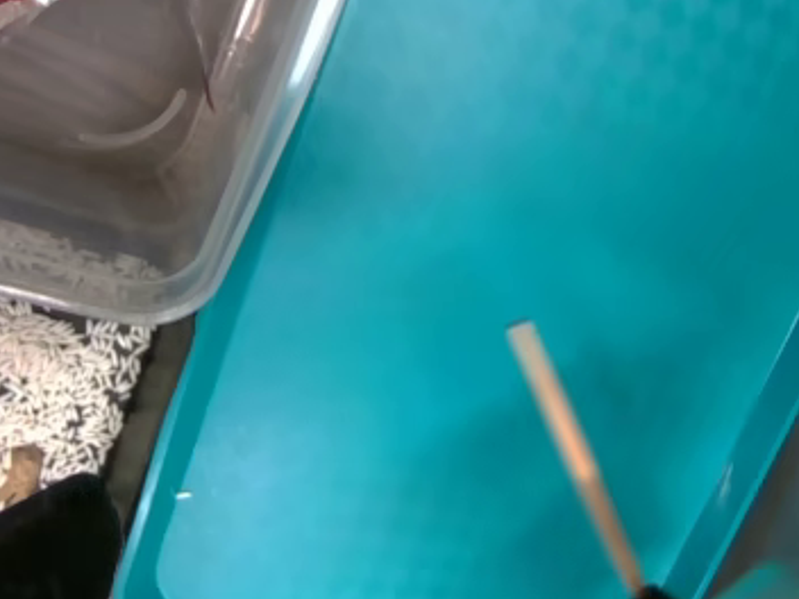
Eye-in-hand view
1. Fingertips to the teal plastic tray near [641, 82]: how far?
Roughly 0.256 m.
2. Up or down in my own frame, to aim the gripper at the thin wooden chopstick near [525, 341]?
Move down.
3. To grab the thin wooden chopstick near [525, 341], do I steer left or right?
Confirmed: right.
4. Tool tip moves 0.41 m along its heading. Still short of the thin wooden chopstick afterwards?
No
